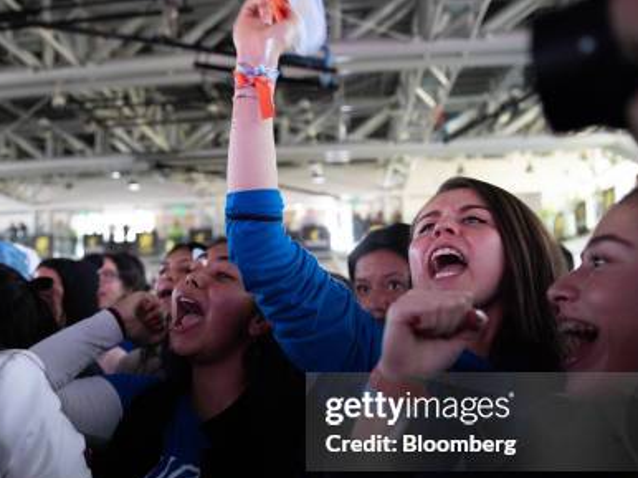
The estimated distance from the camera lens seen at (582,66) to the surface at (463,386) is 452 millimeters.
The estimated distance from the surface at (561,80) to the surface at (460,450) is 472 millimeters.
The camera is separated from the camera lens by 551 millimeters.
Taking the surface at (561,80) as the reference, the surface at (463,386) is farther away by 358 millimeters.
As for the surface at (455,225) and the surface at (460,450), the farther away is the surface at (455,225).
